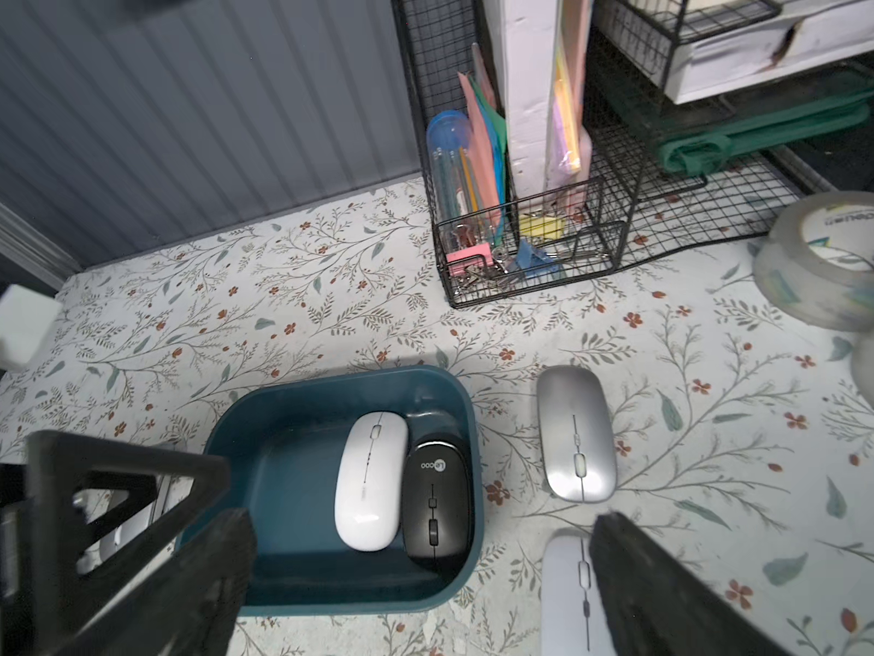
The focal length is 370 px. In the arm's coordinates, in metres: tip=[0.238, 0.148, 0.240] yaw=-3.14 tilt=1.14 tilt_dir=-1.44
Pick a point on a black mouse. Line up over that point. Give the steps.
Black mouse: at (435, 500)
Going straight down, the gripper lands at: (508, 595)
Error right in the image ~ -0.047 m
Error up in the image ~ 0.056 m
Image right, in the arm's axes = (cos(yaw), sin(yaw)) = (cos(-3.14), sin(-3.14)) = (-1.000, -0.002)
Image up, in the arm's axes = (-sin(yaw), cos(yaw)) = (0.002, -1.000)
Move = error right * image right + error up * image up = -0.047 * (-1.000, -0.002) + 0.056 * (0.002, -1.000) = (0.047, -0.056) m
New position = tip + move = (0.238, 0.148) + (0.047, -0.056) = (0.285, 0.092) m
Length of the move = sqrt(0.047**2 + (-0.056)**2) = 0.073 m
Lined up to begin with (within 0.02 m)? 0.073 >= 0.02, so no
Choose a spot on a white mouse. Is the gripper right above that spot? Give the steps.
White mouse: at (371, 479)
Going straight down, the gripper lands at: (508, 595)
Error right in the image ~ -0.101 m
Error up in the image ~ 0.073 m
Image right, in the arm's axes = (cos(yaw), sin(yaw)) = (cos(-3.14), sin(-3.14)) = (-1.000, -0.002)
Image up, in the arm's axes = (-sin(yaw), cos(yaw)) = (0.002, -1.000)
Move = error right * image right + error up * image up = -0.101 * (-1.000, -0.002) + 0.073 * (0.002, -1.000) = (0.101, -0.073) m
New position = tip + move = (0.238, 0.148) + (0.101, -0.073) = (0.339, 0.075) m
Length of the move = sqrt(0.101**2 + (-0.073)**2) = 0.125 m
Lined up (within 0.02 m)? 0.125 >= 0.02, so no
